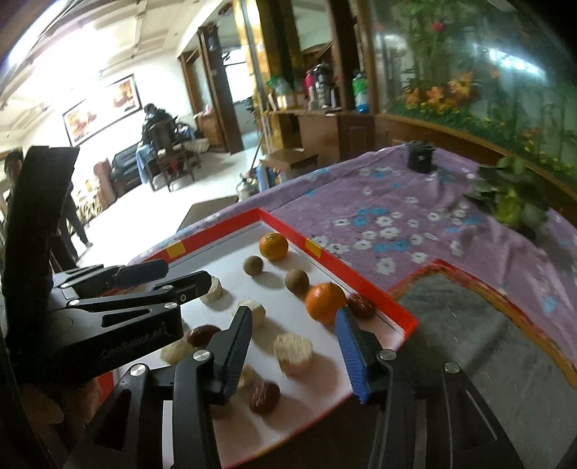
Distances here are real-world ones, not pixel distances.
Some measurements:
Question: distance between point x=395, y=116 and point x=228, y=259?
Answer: about 54.4 inches

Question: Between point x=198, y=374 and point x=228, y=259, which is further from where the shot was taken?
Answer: point x=228, y=259

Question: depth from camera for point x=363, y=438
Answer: about 4.4 inches

